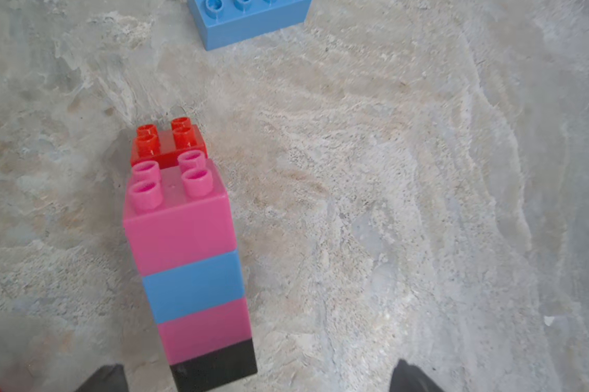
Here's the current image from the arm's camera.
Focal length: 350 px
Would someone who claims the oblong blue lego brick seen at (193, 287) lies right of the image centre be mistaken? yes
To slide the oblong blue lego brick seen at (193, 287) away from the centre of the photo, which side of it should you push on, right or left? right
